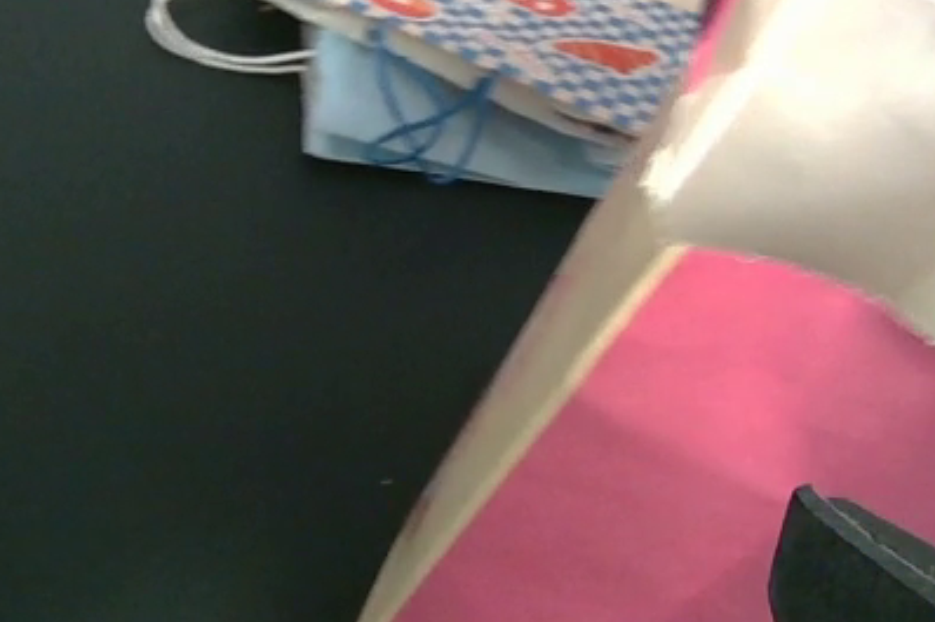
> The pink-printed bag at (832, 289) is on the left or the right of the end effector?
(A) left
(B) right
B
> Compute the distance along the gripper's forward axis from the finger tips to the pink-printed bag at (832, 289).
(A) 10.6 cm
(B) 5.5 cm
B
